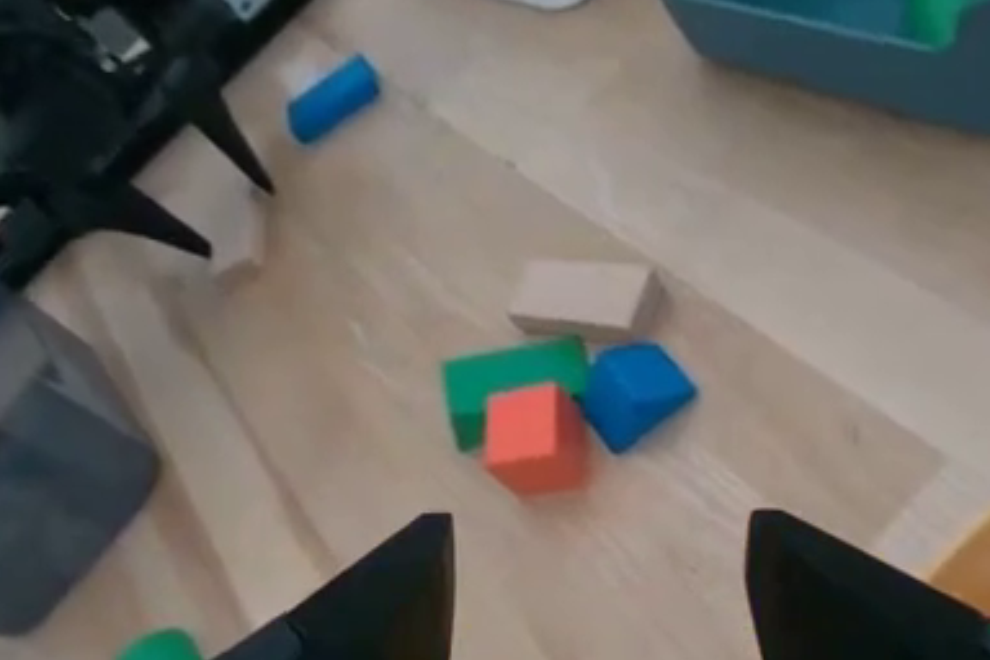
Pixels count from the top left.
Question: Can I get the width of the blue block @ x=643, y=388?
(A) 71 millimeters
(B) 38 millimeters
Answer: B

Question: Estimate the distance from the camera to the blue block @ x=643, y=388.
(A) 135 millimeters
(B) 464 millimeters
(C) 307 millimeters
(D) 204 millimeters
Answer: C

